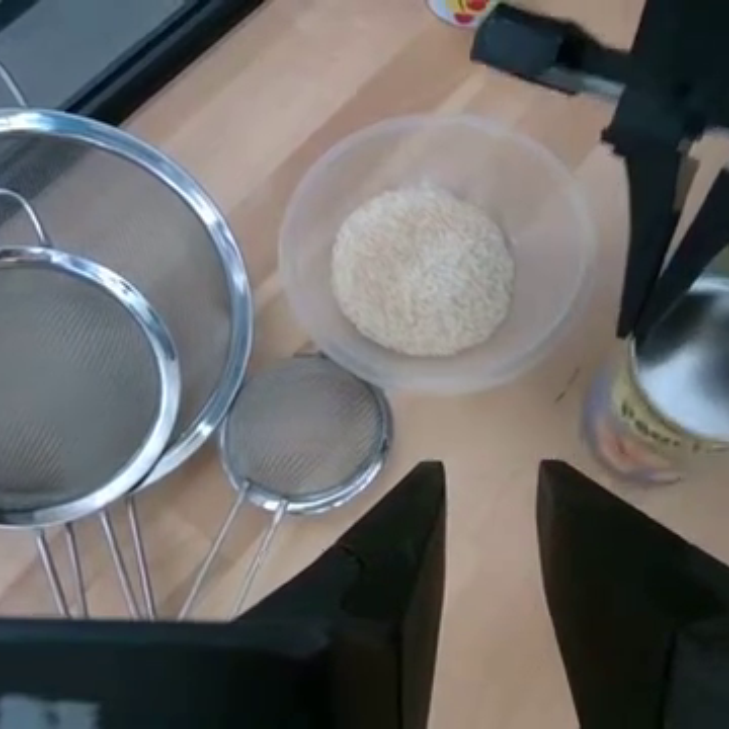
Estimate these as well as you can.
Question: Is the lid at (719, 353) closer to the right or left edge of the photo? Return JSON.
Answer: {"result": "right"}

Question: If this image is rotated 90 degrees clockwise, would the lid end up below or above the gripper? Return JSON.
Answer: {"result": "below"}

